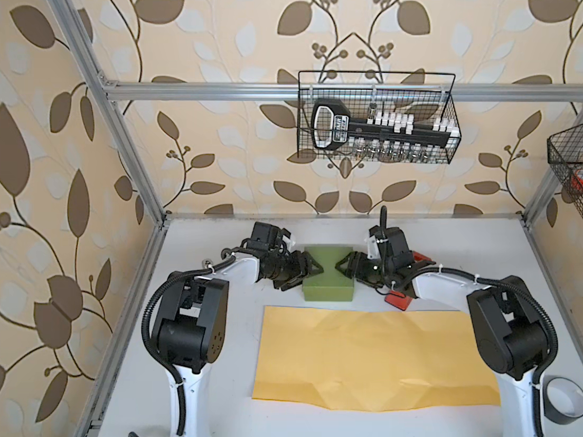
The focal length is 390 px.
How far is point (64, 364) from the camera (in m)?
0.835
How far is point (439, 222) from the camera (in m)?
1.216
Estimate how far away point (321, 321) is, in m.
0.996
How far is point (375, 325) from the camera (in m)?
0.986
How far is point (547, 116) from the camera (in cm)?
99.9
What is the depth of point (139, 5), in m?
0.808
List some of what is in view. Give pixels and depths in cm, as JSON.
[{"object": "black socket set holder", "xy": [333, 125], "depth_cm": 85.3}]
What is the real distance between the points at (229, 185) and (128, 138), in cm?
29.3
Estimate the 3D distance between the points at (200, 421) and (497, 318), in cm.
49.6
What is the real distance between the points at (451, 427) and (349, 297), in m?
0.384
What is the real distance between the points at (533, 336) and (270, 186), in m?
0.839
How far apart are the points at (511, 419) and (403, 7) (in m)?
0.807
